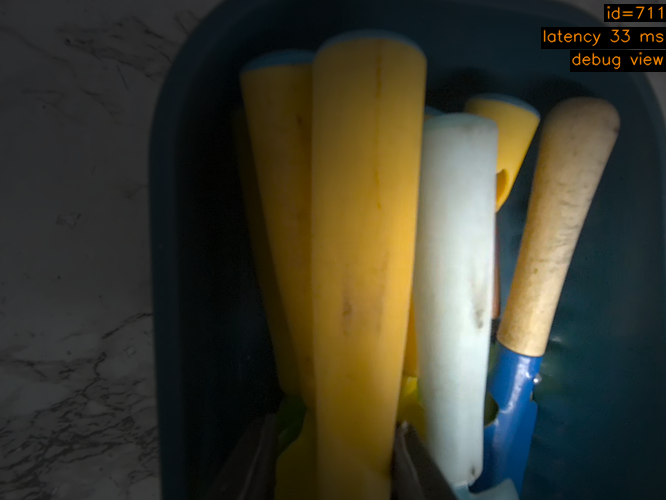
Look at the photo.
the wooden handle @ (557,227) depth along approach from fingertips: 0.053 m
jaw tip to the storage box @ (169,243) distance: 0.063 m
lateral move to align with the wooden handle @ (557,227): right: 0.082 m
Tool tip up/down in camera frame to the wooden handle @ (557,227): up
